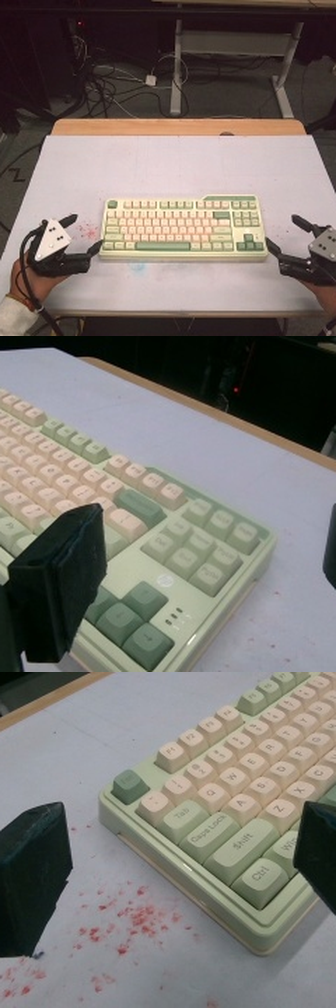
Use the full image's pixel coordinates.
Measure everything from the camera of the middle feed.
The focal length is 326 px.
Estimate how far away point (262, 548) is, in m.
0.231
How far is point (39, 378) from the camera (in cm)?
49.4
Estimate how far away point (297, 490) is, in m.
0.374
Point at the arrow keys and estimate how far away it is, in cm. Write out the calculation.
Location: (130, 623)
Edges: (106, 611), (130, 633)
Apparent span = √((130 − 106)² + (633 − 611)²) = 33 px
True span ≈ 1.7 cm
Distance = focal length × true span / apparent span = 326 × 1.7 / 33 = 16.8 cm
